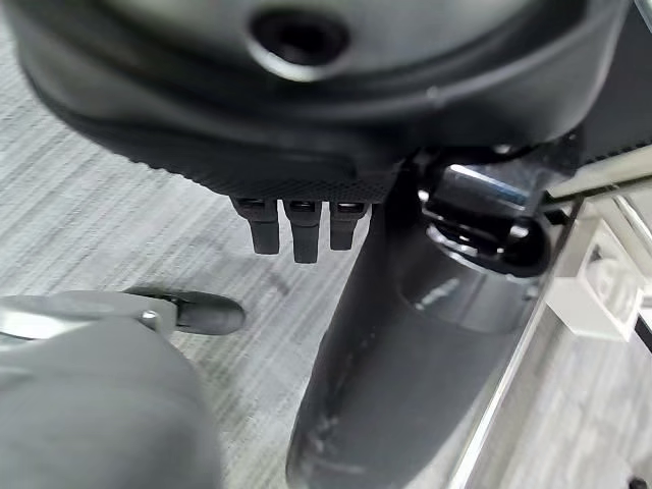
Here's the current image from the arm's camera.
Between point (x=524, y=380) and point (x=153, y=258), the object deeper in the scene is point (x=524, y=380).
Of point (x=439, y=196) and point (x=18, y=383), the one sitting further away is point (x=18, y=383).
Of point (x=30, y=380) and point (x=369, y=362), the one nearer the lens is point (x=369, y=362).
